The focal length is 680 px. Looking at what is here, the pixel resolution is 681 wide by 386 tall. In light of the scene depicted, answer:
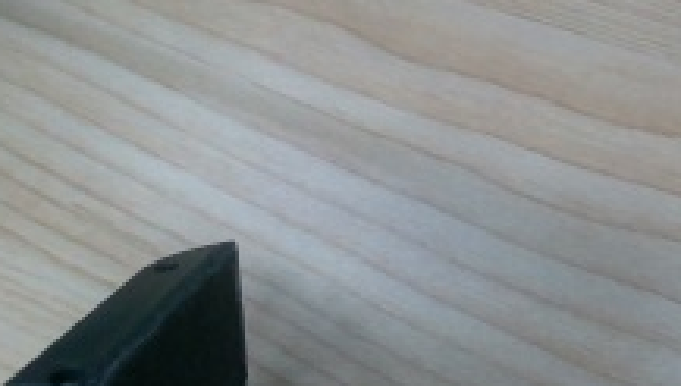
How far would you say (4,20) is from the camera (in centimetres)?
16.3

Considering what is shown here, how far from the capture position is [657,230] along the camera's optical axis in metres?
0.109

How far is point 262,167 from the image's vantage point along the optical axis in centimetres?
12.9

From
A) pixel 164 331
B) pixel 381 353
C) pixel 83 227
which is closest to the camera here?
pixel 164 331

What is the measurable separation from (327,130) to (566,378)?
0.063 meters

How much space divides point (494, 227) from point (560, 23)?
51mm

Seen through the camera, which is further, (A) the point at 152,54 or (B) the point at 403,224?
(A) the point at 152,54

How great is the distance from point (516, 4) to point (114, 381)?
4.43 inches

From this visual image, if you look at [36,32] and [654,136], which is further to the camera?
[36,32]

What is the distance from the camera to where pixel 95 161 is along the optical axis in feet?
0.448

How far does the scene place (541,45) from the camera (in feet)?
0.444

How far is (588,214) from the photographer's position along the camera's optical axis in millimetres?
113

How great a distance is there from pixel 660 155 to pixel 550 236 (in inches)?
1.05

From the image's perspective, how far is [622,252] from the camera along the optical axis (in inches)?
4.24

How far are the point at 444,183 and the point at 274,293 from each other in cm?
3.5

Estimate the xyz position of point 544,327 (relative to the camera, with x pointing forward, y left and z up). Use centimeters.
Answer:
(10.3, -3.2, -2.1)

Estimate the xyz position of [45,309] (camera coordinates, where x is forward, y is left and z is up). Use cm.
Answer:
(12.1, 4.8, -2.0)

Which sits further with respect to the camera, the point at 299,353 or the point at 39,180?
the point at 39,180

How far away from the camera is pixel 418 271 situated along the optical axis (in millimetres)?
112

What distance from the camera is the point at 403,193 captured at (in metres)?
0.121

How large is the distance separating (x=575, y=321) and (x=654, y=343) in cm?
1.2

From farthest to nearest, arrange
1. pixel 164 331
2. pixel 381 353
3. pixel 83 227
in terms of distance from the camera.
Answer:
pixel 83 227 > pixel 381 353 > pixel 164 331

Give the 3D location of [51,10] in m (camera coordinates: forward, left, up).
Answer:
(0.163, 0.061, 0.039)
